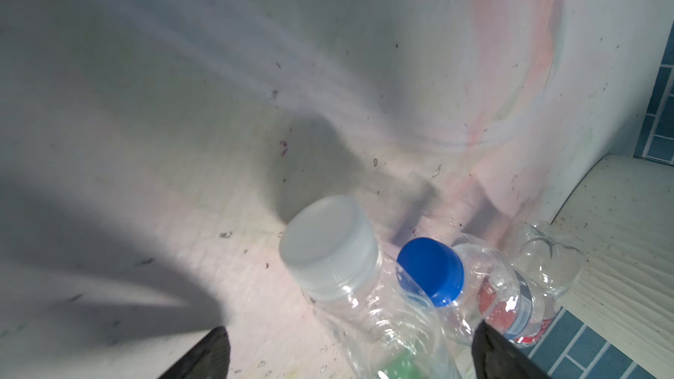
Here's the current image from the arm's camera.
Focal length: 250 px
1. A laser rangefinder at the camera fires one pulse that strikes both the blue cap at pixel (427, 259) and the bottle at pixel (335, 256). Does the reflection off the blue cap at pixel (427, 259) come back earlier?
no
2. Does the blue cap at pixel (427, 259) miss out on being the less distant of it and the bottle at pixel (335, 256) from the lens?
yes
